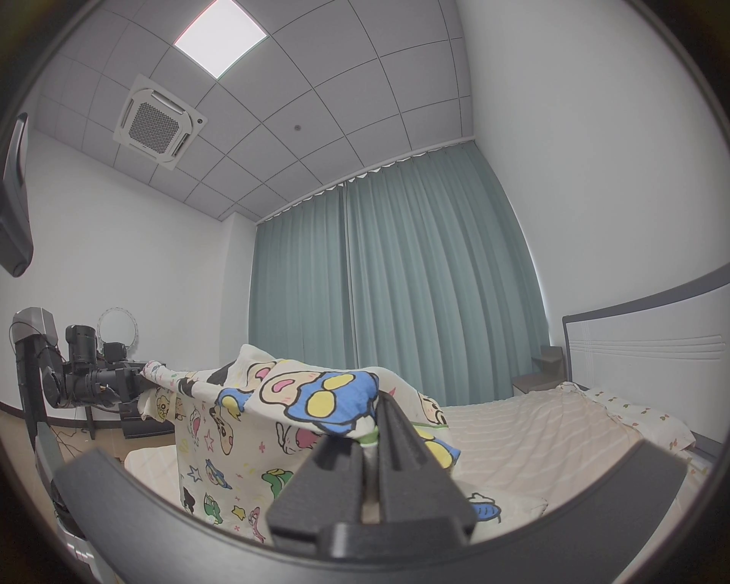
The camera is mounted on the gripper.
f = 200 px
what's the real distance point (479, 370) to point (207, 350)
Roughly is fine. 3.1 m.
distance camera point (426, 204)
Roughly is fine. 1.8 m.
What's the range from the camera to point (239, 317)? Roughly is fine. 2.4 m.
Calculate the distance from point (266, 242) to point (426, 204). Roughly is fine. 2.3 m.
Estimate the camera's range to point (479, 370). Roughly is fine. 1.4 m.
